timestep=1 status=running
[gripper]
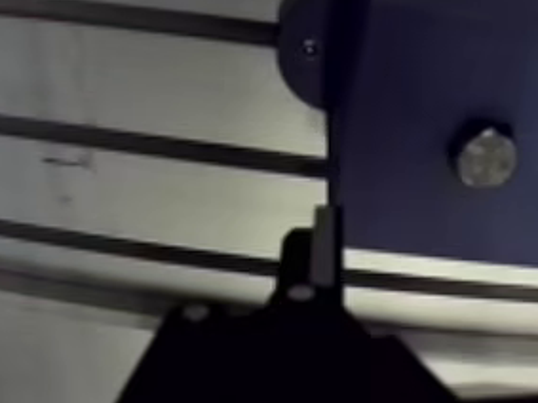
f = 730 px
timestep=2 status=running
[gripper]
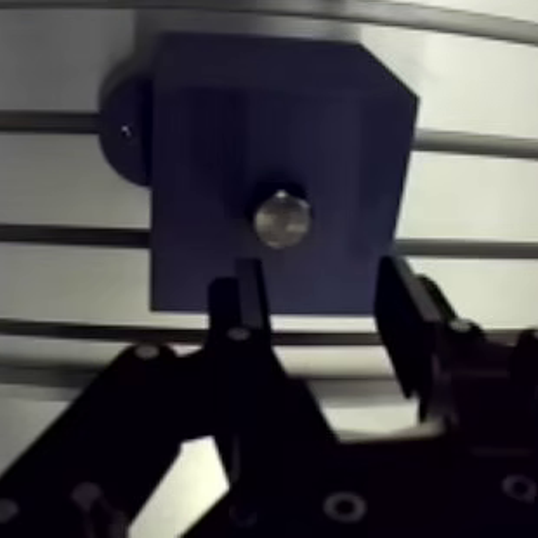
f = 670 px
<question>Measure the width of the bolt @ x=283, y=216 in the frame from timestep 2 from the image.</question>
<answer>Around 0.7 in, I'd say.</answer>
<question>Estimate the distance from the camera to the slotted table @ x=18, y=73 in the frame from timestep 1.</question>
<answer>10.1 in or so.</answer>
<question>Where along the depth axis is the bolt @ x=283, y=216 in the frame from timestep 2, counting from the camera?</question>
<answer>Somewhere near 7.4 in.</answer>
